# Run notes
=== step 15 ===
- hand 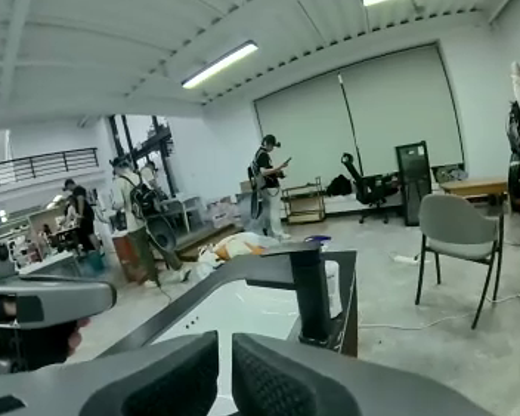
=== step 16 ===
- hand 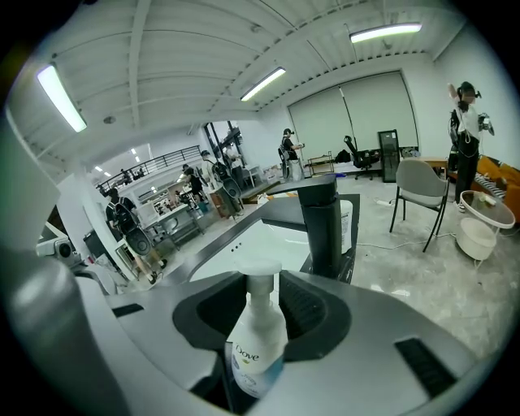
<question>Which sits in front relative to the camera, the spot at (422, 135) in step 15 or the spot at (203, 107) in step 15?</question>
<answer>The spot at (422, 135) in step 15</answer>
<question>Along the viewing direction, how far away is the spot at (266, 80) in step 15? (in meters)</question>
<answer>4.16 metres</answer>
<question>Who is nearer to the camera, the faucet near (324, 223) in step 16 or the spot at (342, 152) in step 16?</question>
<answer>The faucet near (324, 223) in step 16</answer>
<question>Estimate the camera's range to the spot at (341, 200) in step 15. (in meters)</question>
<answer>4.05 metres</answer>
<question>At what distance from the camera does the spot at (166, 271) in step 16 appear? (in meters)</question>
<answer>1.69 metres</answer>
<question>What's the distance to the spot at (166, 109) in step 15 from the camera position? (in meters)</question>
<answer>3.87 metres</answer>
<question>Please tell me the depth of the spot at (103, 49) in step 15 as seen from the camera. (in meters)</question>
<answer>1.91 metres</answer>
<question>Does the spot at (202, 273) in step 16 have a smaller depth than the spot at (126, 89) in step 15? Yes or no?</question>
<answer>Yes</answer>
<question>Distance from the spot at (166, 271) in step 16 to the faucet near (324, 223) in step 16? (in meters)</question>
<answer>2.56 metres</answer>
